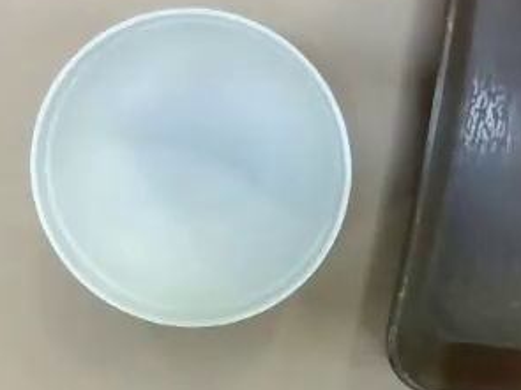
A gripper closing on the bowl needs an opening of about 0.113 metres.
The range from the camera to the bowl is 0.263 metres.
